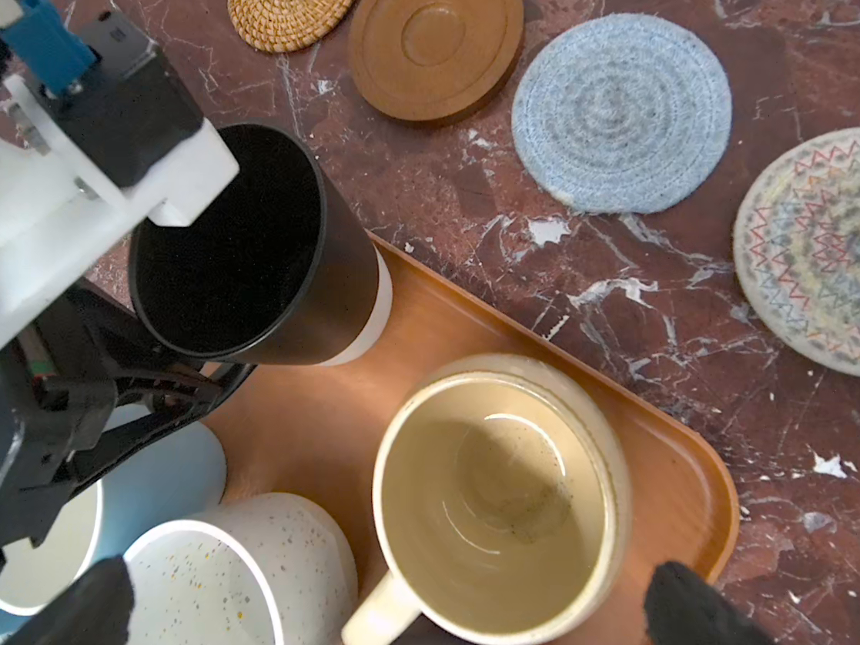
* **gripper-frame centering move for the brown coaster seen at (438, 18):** 4.0 cm to the right; 8.1 cm up
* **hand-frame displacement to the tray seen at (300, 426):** 4.4 cm to the left; 11.9 cm down; 17.9 cm forward
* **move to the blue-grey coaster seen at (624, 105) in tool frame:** 13.3 cm to the right; 4.4 cm up; 22.4 cm forward
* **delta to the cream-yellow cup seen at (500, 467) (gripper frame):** 6.3 cm to the right; 10.8 cm down; 13.5 cm forward
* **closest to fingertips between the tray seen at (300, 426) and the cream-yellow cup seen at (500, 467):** The cream-yellow cup
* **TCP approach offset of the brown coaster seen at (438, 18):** 29.5 cm
